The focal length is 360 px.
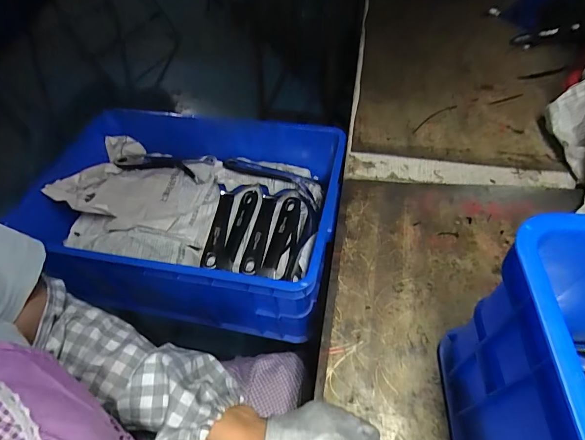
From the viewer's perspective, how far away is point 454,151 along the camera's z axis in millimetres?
592

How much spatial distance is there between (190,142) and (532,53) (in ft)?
2.451

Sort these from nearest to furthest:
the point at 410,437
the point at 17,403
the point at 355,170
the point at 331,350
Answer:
1. the point at 17,403
2. the point at 410,437
3. the point at 331,350
4. the point at 355,170

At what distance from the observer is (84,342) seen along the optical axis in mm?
330

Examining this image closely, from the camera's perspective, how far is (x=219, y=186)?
28.85 inches

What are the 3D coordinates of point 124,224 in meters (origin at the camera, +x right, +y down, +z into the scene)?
(-0.298, 0.007, 0.641)

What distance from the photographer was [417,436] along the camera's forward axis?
34.6 centimetres

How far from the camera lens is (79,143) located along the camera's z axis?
729 millimetres

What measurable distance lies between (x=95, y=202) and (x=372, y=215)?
19.18 inches

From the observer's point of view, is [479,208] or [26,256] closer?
[26,256]

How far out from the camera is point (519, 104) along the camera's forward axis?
2.144 ft

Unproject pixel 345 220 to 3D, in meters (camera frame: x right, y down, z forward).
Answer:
(0.076, 0.000, 0.513)

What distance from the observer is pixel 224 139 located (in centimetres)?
75.0

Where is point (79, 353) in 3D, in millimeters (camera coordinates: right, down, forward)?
(-191, 120, 324)

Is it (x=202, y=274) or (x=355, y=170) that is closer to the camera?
(x=202, y=274)

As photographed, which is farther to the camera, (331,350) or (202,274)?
(202,274)

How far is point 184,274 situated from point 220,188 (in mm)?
264

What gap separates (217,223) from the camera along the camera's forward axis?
0.660m

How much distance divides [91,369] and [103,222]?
0.415 m

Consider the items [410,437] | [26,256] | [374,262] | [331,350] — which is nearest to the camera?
[26,256]

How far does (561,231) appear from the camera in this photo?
23.7cm

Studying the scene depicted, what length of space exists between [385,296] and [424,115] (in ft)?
1.195

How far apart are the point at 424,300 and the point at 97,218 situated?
579mm
